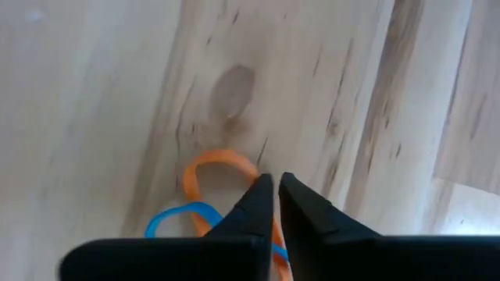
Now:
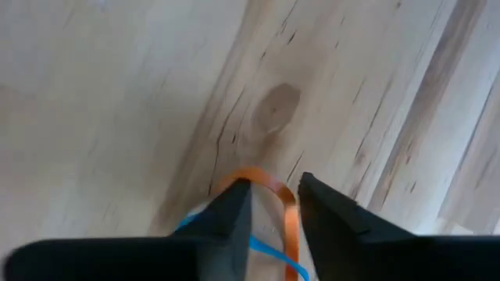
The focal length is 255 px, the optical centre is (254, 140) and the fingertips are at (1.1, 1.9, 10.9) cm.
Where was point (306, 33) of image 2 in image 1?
[250, 11]
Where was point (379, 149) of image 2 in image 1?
[352, 115]
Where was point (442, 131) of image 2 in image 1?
[420, 86]
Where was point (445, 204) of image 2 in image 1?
[439, 162]
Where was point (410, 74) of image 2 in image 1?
[371, 36]
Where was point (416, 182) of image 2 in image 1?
[400, 145]
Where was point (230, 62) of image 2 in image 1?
[176, 53]
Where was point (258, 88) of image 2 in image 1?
[209, 74]
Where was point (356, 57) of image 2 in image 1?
[308, 26]
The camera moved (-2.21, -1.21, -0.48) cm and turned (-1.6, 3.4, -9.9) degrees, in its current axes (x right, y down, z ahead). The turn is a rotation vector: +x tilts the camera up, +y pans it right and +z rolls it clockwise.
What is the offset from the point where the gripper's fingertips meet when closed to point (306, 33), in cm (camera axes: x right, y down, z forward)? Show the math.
Same point in image 1: (250, 11)
Lens distortion: small
With the camera's turn undone = (250, 11) rotated by (1.6, -3.4, 9.9) degrees = (258, 2)
Shift in x = 258 − 306 = -48 px
Pixels from centre = 258 − 254 = 4 px
Depth = (focal length × move right − pixels from centre × move ahead) / shift = (255 × (-2.21) − 4 × (-0.48)) / (-48) = (-563.55 − (-1.92)) / (-48) = -561.63 / (-48) = 11.7 cm
Right of the camera = (x − centre x) × depth / focal length = (306 − 254) × 11.7 / 255 = 2.4 cm
Down from the camera = (y − centre y) × depth / focal length = (33 − 140) × 11.7 / 255 = -4.9 cm
From the fingertips = (right, down, depth) − fingertips = (2.4, -4.9, 11.7) − (1.1, 1.9, 10.9) = (1.3, -6.8, 0.8) cm
Would the fingertips close on that exact spot? no
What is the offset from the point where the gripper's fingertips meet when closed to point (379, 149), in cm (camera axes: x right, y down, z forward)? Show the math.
Same point in image 1: (352, 115)
Lens distortion: small
With the camera's turn undone = (352, 115) rotated by (1.6, -3.4, 9.9) degrees = (339, 124)
Shift in x = 339 − 379 = -40 px
Pixels from centre = 339 − 254 = 85 px
Depth = (focal length × move right − pixels from centre × move ahead) / shift = (255 × (-2.21) − 85 × (-0.48)) / (-40) = (-563.55 − (-40.8)) / (-40) = -522.75 / (-40) = 13.1 cm
Right of the camera = (x − centre x) × depth / focal length = (379 − 254) × 13.1 / 255 = 6.4 cm
Down from the camera = (y − centre y) × depth / focal length = (149 − 140) × 13.1 / 255 = 0.5 cm
From the fingertips = (right, down, depth) − fingertips = (6.4, 0.5, 13.1) − (1.1, 1.9, 10.9) = (5.3, -1.4, 2.2) cm
Would the fingertips close on that exact spot? no
